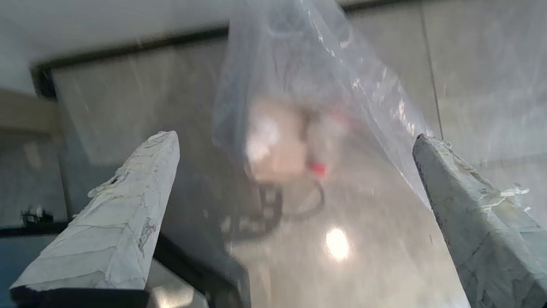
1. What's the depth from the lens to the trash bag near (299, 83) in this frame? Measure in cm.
About 37.2 cm.
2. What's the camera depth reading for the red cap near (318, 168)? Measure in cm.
About 61.3 cm.
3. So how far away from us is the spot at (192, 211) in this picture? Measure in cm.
About 66.5 cm.
